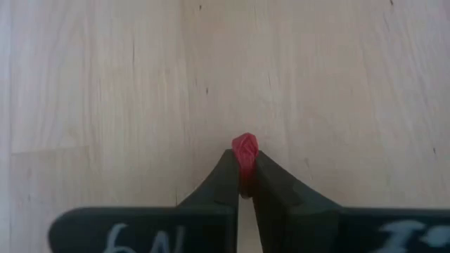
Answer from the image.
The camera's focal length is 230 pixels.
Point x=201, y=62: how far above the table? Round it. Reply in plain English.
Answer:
Point x=201, y=62 is 0 cm above the table.
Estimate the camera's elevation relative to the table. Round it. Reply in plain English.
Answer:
The lens's height over the table is 12 cm.
